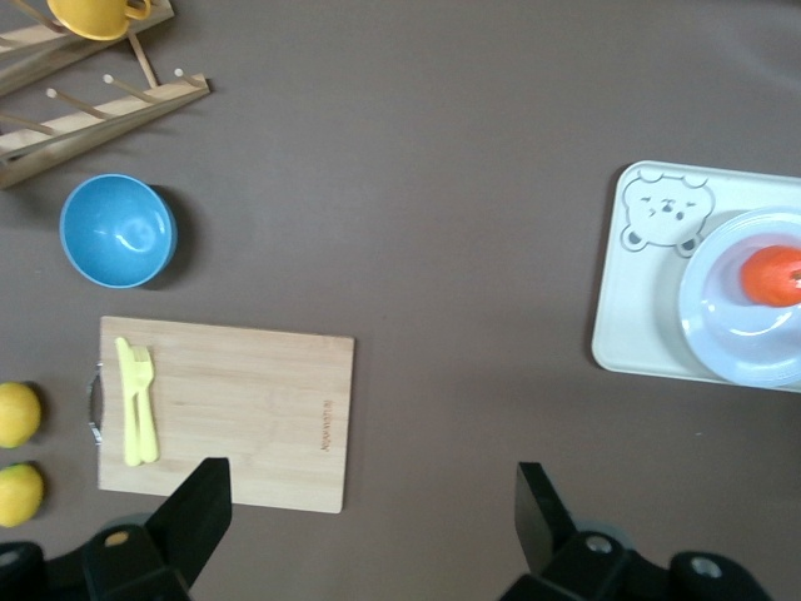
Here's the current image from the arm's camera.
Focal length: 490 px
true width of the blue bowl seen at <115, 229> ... 132 mm
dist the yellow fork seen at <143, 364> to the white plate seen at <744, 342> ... 779 mm
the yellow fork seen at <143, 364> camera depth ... 626 mm
